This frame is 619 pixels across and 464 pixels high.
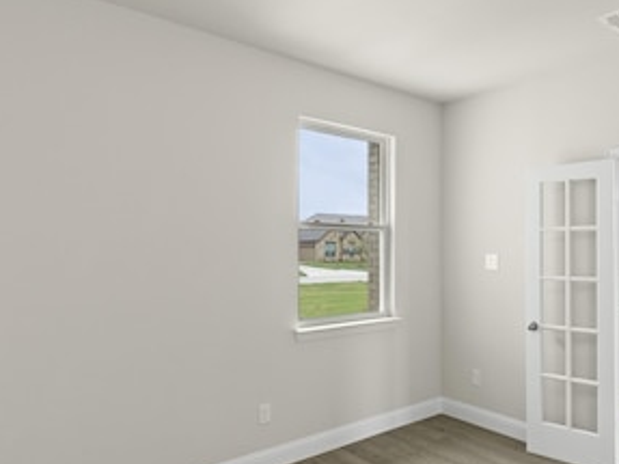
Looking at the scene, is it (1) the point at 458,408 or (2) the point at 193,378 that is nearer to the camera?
(2) the point at 193,378

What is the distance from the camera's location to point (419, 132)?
414 centimetres

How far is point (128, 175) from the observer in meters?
2.98

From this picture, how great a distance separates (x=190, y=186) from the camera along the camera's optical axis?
315 cm

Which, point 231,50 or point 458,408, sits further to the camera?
point 458,408

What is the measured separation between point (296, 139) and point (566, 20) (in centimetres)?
182

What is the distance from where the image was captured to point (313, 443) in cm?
347

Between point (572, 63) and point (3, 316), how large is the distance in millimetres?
3621

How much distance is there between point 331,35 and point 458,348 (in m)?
2.62

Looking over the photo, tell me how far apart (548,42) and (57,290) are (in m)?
3.09

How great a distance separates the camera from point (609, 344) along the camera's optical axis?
2.84 m

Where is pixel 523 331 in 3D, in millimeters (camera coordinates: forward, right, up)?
(3530, 1657, -760)

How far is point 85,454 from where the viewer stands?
281 cm

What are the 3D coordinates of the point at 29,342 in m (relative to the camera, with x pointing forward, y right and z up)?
(2.72, -1.29, -0.54)

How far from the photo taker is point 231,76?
10.9 ft

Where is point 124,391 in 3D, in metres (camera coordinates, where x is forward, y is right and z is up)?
(2.92, -0.94, -0.87)

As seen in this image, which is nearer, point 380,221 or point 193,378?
point 193,378

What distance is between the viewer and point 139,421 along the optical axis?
2.94 m

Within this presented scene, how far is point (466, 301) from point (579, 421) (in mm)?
1297

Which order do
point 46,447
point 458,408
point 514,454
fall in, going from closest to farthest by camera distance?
point 46,447
point 514,454
point 458,408

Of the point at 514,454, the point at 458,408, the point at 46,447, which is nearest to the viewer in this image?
the point at 46,447

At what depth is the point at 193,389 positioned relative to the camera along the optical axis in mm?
3100

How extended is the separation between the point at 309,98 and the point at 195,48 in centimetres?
78
